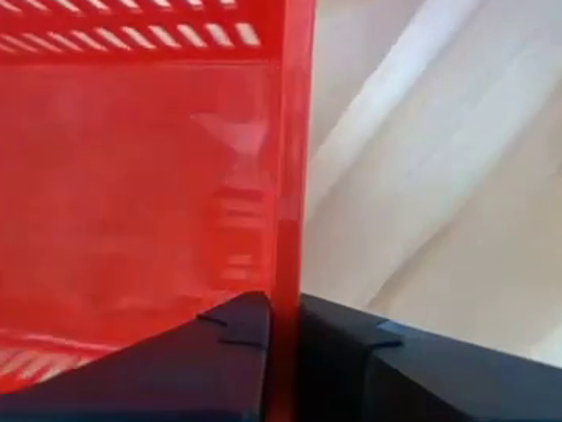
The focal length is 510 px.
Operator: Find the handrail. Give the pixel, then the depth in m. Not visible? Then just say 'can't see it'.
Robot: can't see it
Operator: How far are the red basket seen at <41, 179> and the spot at pixel <374, 212> from each other? [m]
Not visible? Then just say 'can't see it'.
Robot: 0.115 meters.
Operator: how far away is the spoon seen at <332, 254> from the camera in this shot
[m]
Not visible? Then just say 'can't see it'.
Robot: can't see it
